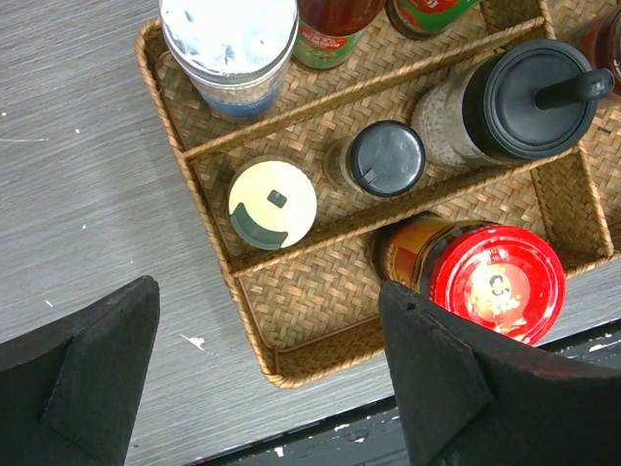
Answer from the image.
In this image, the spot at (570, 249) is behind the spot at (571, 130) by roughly 104 millimeters.
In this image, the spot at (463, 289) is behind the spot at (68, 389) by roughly 129 millimeters.
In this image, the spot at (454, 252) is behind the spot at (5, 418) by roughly 147 millimeters.
